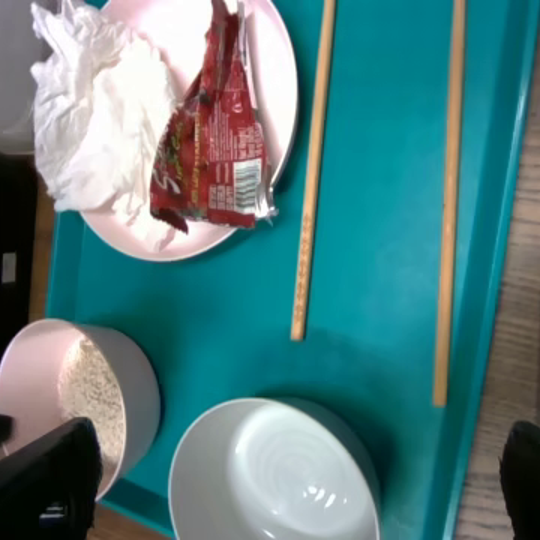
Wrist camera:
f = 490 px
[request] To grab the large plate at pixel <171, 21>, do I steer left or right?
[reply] left
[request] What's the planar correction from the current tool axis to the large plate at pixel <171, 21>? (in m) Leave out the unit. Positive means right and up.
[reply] -0.085, 0.086
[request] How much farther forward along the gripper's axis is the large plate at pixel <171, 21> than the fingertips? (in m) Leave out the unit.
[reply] 0.283
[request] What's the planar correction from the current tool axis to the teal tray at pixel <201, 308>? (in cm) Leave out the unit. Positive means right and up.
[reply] -6.4, -8.4
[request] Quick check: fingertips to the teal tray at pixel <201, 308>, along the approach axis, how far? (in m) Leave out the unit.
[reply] 0.205
